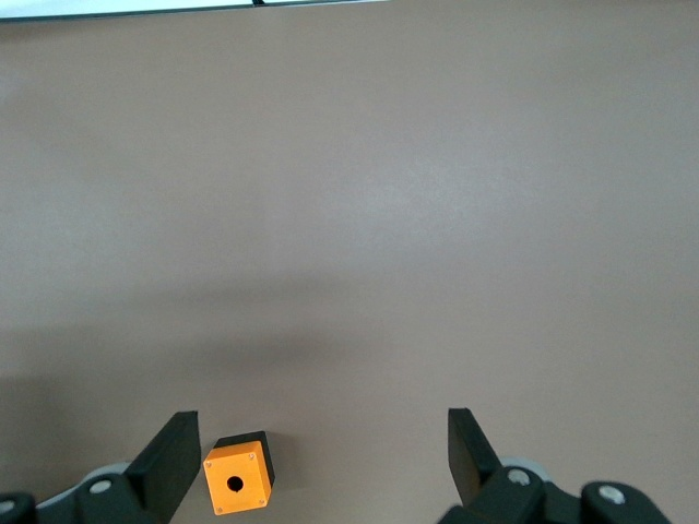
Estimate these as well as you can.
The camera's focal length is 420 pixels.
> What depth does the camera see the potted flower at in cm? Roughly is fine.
not visible
> How far are the spot at pixel 202,474 and the spot at pixel 72,350 from each other in cm? Roughly is fine.
26 cm
> Can the camera see the orange cube right now? (Y/N)
Y
> For this image, determine the depth of the spot at pixel 544,245. Use cm. Roughly is fine.
60 cm
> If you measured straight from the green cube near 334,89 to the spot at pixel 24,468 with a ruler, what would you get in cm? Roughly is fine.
can't see any green cube
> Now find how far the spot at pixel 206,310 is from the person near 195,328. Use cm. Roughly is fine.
not in the image
